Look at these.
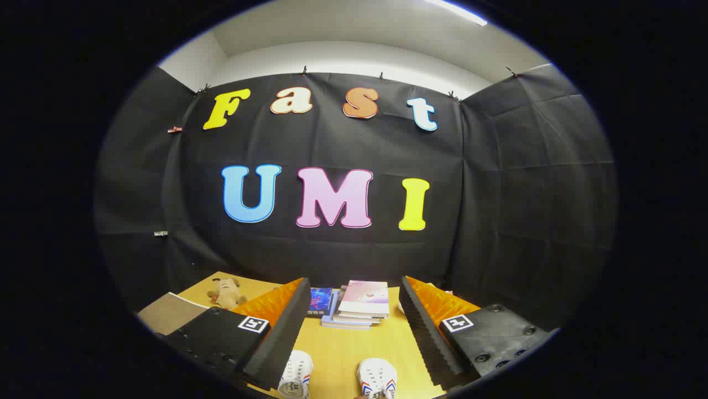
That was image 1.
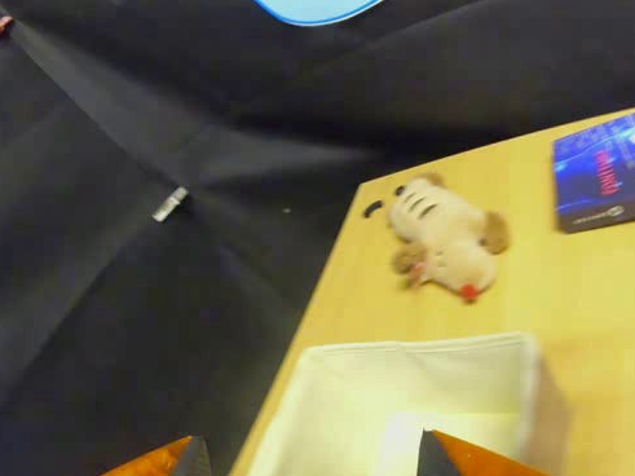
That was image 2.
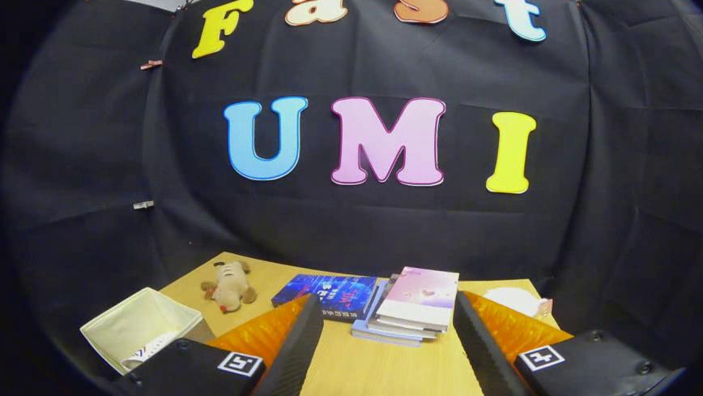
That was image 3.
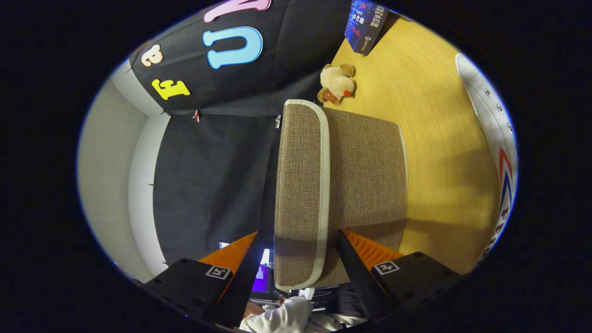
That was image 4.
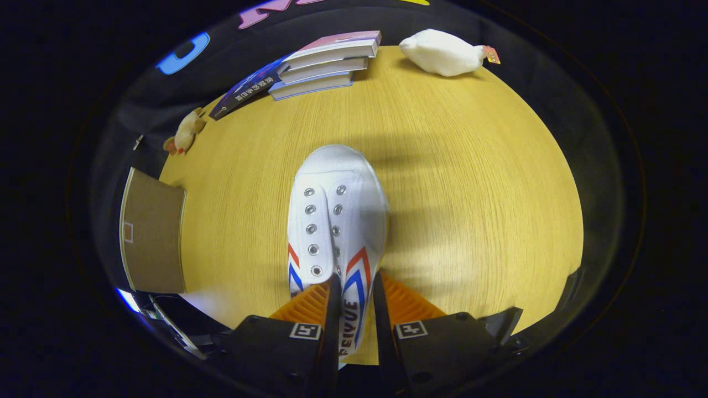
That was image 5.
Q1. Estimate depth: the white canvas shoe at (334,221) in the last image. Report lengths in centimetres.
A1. 14.2 centimetres

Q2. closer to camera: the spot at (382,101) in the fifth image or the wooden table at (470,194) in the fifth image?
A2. the wooden table at (470,194) in the fifth image

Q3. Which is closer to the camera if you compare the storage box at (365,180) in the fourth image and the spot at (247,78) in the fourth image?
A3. the storage box at (365,180) in the fourth image

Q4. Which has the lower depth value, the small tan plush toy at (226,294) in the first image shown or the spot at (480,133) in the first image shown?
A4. the small tan plush toy at (226,294) in the first image shown

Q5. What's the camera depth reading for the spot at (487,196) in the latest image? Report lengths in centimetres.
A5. 15.7 centimetres

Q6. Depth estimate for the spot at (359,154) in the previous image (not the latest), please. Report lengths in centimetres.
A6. 15.7 centimetres

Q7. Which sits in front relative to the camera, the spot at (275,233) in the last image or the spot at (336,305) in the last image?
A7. the spot at (336,305) in the last image

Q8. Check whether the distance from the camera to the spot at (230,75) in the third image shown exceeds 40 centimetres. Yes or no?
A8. yes

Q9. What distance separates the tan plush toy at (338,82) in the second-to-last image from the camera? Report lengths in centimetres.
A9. 34.0 centimetres

